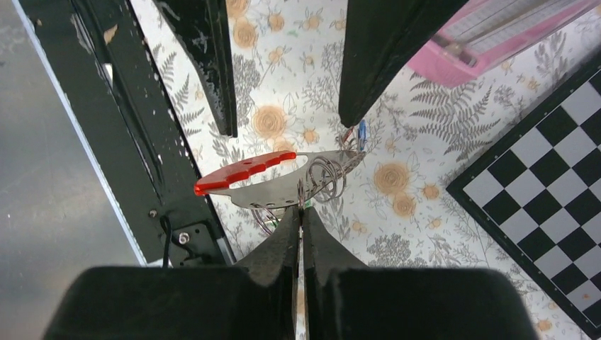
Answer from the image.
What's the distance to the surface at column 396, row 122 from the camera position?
About 38.0 cm.

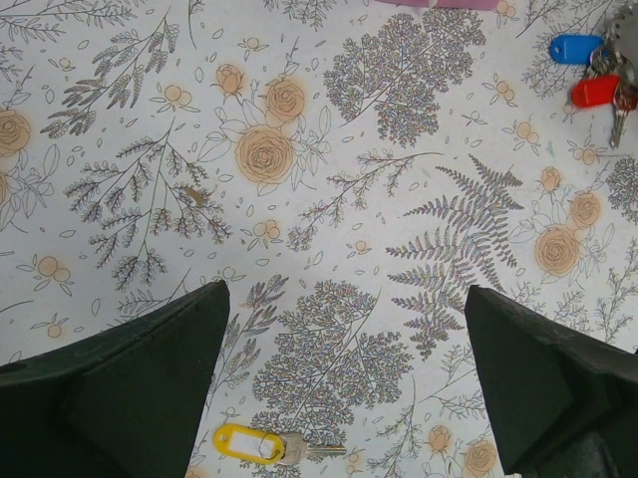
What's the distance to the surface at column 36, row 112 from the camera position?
About 28.7 cm.

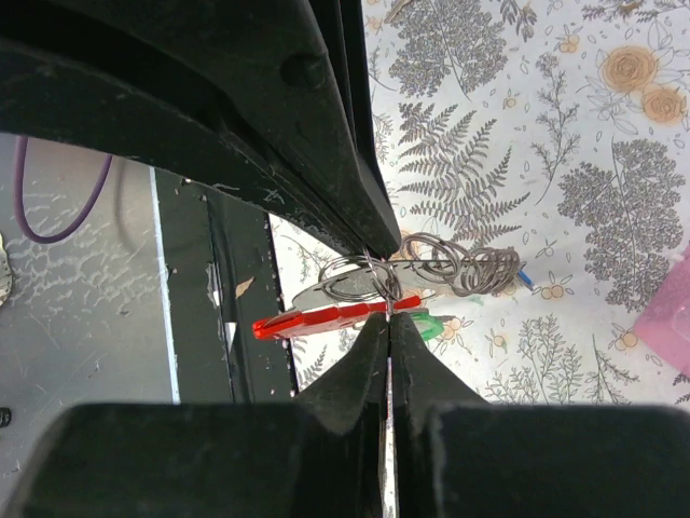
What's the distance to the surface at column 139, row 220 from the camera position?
About 52.0 cm.

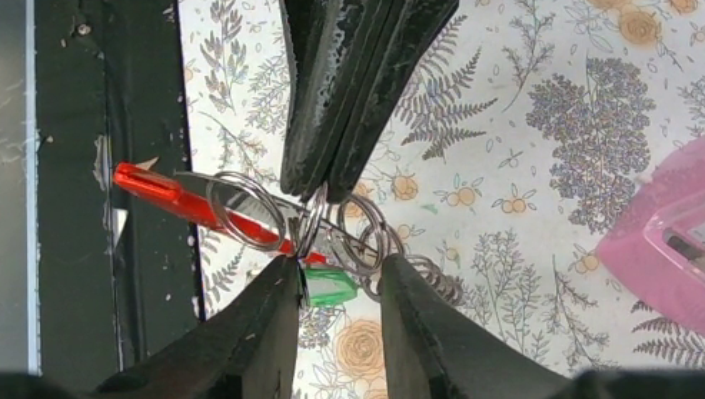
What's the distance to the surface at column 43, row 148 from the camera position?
About 48.0 cm.

